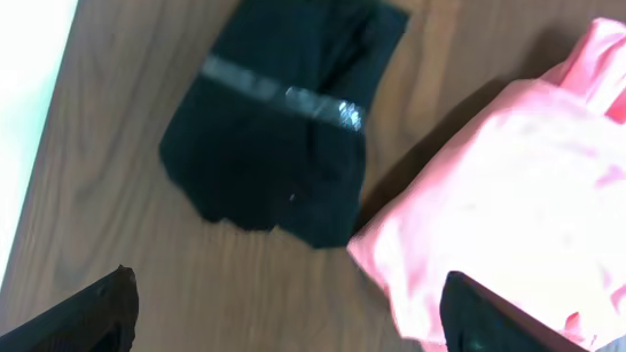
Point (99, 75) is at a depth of 13.2 inches.
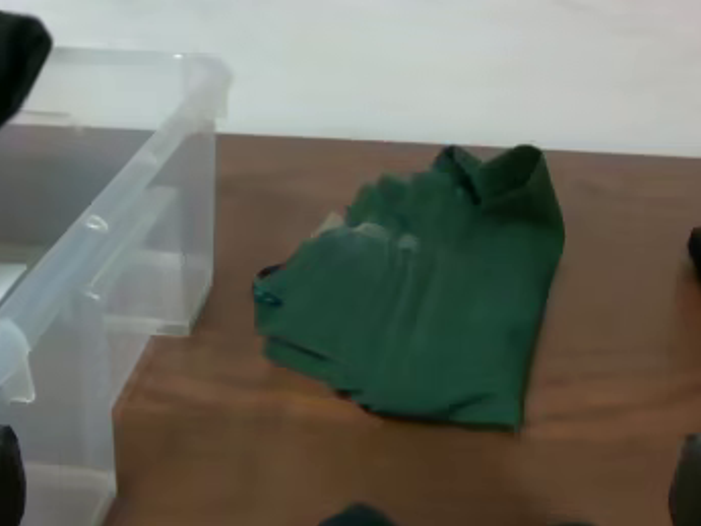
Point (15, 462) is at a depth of 3.7 inches.
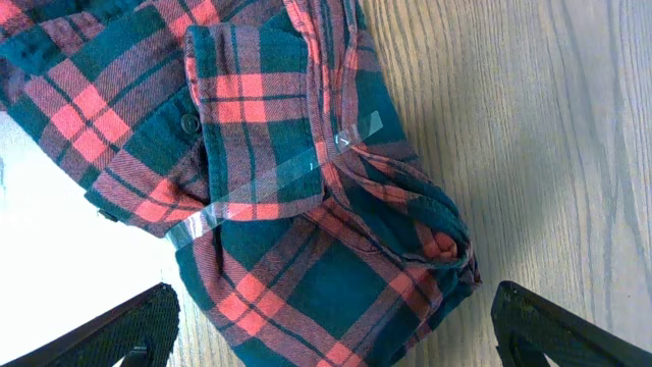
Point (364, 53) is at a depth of 8.7 inches.
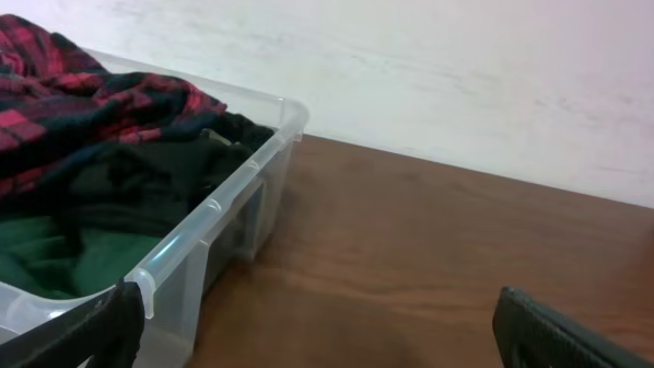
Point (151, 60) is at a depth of 23.5 inches.
